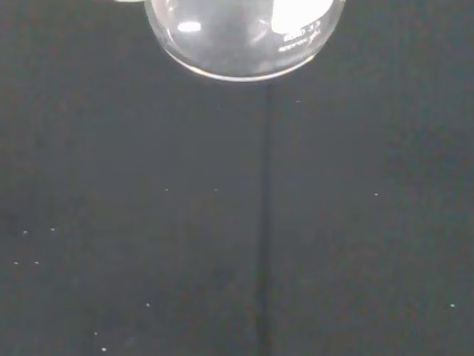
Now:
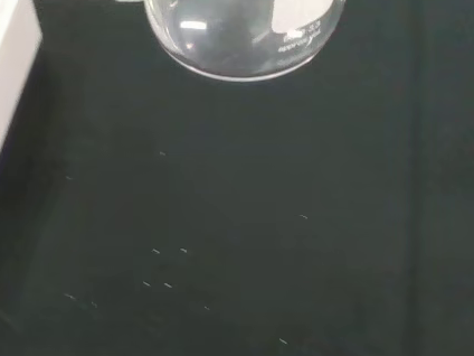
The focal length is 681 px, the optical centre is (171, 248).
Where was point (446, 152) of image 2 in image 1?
[290, 121]
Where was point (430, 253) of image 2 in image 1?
[278, 213]
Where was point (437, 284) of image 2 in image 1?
[284, 240]
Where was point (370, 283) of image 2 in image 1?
[224, 244]
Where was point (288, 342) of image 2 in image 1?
[150, 303]
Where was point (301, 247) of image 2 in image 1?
[160, 217]
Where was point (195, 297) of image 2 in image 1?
[60, 270]
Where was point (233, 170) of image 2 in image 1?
[94, 151]
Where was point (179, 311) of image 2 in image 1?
[45, 285]
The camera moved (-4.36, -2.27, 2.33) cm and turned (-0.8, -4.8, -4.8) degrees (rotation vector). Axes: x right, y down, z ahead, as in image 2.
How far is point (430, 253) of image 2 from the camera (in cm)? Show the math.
Same point in image 1: (278, 213)
Lens distortion: small
With the camera's turn undone = (278, 213) rotated by (0.8, 4.8, 4.8) degrees = (340, 214)
Shift in x = 340 - 430 = -90 px
Pixels from centre = 340 - 171 = 169 px
Depth = (focal length * move right - pixels from centre * move ahead) / shift = (681 * (-4.36) - 169 * 2.33) / (-90) = (-2969.16 - 393.77) / (-90) = -3362.93 / (-90) = 37.4 cm
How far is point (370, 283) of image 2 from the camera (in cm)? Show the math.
Same point in image 1: (224, 244)
Lens distortion: small
With the camera's turn undone = (224, 244) rotated by (0.8, 4.8, 4.8) degrees = (282, 241)
Shift in x = 282 - 370 = -88 px
Pixels from centre = 282 - 171 = 111 px
Depth = (focal length * move right - pixels from centre * move ahead) / shift = (681 * (-4.36) - 111 * 2.33) / (-88) = (-2969.16 - 258.63) / (-88) = -3227.79 / (-88) = 36.7 cm
